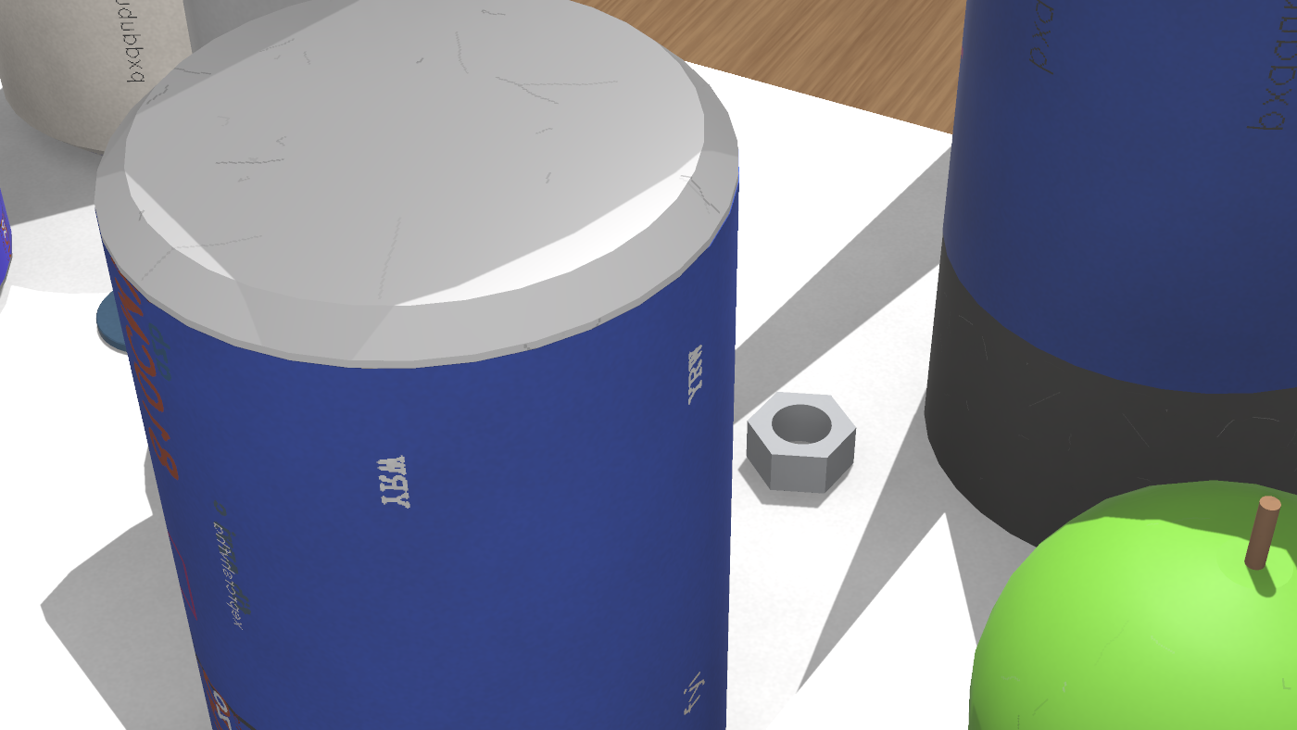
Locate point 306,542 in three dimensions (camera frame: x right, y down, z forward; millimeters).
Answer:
(-38, 20, 227)

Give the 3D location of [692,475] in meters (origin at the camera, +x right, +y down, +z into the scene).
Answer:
(0.005, 0.013, 0.241)

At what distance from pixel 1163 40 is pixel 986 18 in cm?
3.3

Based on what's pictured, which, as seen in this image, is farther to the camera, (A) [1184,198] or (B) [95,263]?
(B) [95,263]

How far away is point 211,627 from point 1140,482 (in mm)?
146

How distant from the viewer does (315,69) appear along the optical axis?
0.795 ft

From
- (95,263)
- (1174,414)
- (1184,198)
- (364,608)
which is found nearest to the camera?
(364,608)

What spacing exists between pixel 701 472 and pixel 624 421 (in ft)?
0.07

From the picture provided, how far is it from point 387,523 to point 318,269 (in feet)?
0.10

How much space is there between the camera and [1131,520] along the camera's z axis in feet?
0.85

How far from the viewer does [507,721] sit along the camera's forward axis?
0.804 ft

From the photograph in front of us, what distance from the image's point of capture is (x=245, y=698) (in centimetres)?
25.5

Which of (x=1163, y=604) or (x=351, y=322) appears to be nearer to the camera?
(x=351, y=322)

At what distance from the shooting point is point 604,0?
5.777 ft

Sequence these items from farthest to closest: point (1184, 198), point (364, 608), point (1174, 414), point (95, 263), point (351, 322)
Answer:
point (95, 263) > point (1174, 414) > point (1184, 198) > point (364, 608) > point (351, 322)

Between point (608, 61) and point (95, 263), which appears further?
point (95, 263)

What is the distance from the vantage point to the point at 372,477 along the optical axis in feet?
0.71

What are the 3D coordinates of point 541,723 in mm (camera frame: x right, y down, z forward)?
(-13, 44, 247)

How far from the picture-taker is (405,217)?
21.9 centimetres

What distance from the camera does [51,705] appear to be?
310 millimetres

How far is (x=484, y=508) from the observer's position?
222 millimetres

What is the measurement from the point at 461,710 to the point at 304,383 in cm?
5.2

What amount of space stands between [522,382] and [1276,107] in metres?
0.12
